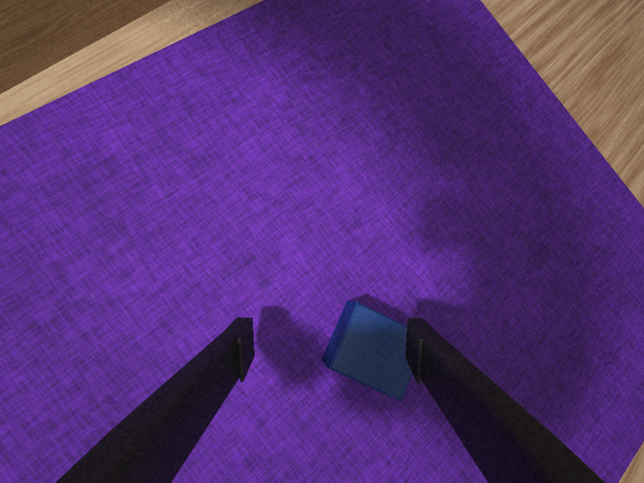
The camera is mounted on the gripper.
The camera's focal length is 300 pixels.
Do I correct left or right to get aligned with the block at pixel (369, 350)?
My answer: right.

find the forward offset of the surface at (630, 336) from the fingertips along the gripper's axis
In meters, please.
0.077 m forward.

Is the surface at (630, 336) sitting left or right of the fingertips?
Looks like right.

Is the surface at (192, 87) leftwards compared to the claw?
yep

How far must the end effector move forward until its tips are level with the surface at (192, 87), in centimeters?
Roughly 6.3 cm.

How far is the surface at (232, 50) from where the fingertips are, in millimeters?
Something like 198 mm.

